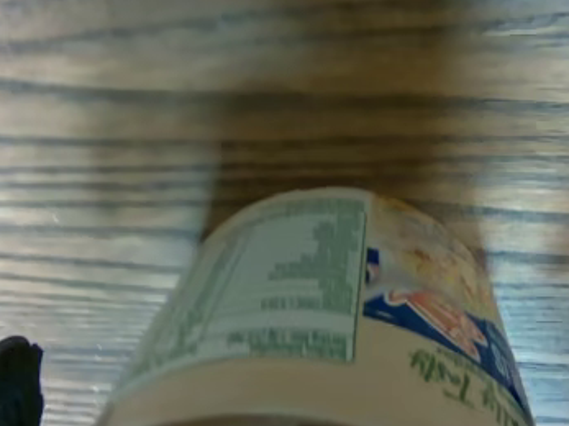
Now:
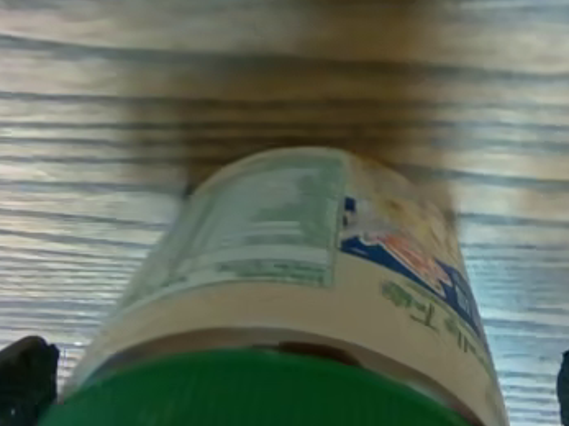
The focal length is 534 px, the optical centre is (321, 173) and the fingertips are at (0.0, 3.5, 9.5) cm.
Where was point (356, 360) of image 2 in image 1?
out of view
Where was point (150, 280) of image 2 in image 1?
[158, 347]
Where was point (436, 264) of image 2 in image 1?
[469, 320]
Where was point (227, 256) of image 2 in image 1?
[239, 323]
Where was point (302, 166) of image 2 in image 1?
[321, 211]
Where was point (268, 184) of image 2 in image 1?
[284, 233]
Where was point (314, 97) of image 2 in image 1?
[333, 135]
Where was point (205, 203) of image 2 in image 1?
[219, 254]
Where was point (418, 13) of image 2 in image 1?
[443, 44]
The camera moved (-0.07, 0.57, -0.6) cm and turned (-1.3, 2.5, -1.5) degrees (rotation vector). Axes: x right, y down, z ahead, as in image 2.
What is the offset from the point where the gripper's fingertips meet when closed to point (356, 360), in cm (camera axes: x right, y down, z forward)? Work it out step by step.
In image 1: out of view, so can't triangulate
Depth by eye ≈ 6.0 cm
Right of the camera = (x - centre x) * depth / focal length = (356 - 321) * 6.0 / 534 = 0.4 cm
Down from the camera = (y - centre y) * depth / focal length = (360 - 173) * 6.0 / 534 = 2.1 cm
Offset = (right, down, depth) - fingertips = (0.4, 2.1, 6.0) - (0.0, 3.5, 9.5) = (0.4, -1.4, -3.5) cm
Between the fingers? no
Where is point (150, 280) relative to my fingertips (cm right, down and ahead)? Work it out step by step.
In image 1: (158, 347)
Lens distortion: small
Corrected for the turn = (158, 347) rotated by (1.3, -2.5, 1.5) degrees = (129, 331)
Shift in y = 331 - 280 = 51 px
Pixels from centre = 331 - 173 = 158 px
Depth = (focal length * move down - pixels from centre * move ahead) / shift = (534 * 0.57 - 158 * (-0.6)) / 51 = (304.38 - (-94.8)) / 51 = 399.18 / 51 = 7.8 cm
Right of the camera = (x - centre x) * depth / focal length = (150 - 321) * 7.8 / 534 = -2.5 cm
Down from the camera = (y - centre y) * depth / focal length = (280 - 173) * 7.8 / 534 = 1.6 cm
Offset = (right, down, depth) - fingertips = (-2.5, 1.6, 7.8) - (0.0, 3.5, 9.5) = (-2.5, -1.9, -1.7) cm
Between the fingers? no
